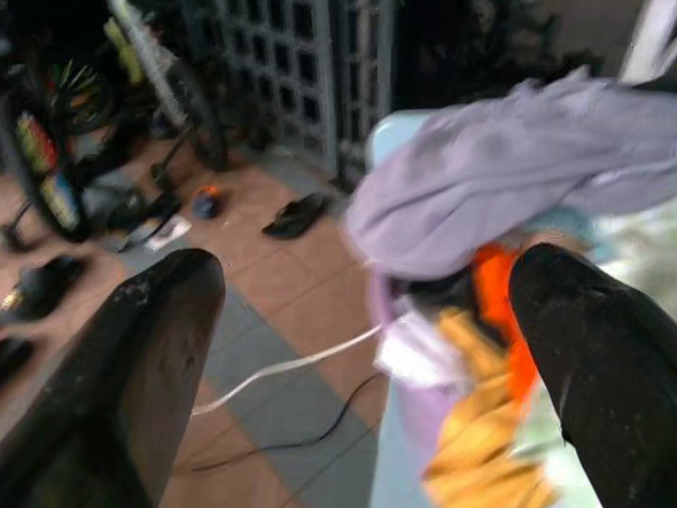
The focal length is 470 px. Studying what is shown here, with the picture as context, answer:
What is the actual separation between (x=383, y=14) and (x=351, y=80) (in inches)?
9.01

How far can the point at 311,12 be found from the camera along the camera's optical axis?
4.023 ft

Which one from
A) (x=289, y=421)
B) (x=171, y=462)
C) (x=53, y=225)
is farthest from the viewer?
(x=53, y=225)

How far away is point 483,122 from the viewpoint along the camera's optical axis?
0.394 metres

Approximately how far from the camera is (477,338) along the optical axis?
12.15 inches

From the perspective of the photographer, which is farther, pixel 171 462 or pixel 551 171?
pixel 551 171

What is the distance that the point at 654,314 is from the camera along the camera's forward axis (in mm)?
70

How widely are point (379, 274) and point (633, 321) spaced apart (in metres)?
0.328

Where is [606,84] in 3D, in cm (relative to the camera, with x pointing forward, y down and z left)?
(34.1, -12.7, -20.0)

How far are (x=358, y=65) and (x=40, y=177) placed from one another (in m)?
0.852

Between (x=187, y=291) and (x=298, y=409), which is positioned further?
(x=298, y=409)

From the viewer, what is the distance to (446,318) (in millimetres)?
327

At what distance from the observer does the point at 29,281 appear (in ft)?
3.678

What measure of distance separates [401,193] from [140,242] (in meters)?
1.092

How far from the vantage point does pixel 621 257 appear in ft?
0.876

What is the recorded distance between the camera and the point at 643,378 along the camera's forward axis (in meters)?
0.063

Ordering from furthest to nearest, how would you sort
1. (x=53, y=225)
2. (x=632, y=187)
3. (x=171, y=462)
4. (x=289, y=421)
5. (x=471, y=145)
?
(x=53, y=225)
(x=289, y=421)
(x=471, y=145)
(x=632, y=187)
(x=171, y=462)

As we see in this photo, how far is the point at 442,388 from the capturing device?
0.311 m

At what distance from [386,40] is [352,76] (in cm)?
18.8

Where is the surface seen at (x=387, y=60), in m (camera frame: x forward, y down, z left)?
(1.130, -0.477, -0.120)

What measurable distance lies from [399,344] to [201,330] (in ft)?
0.875

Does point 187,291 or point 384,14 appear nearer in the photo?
point 187,291

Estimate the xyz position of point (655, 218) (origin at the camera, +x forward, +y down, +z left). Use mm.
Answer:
(279, -22, -193)
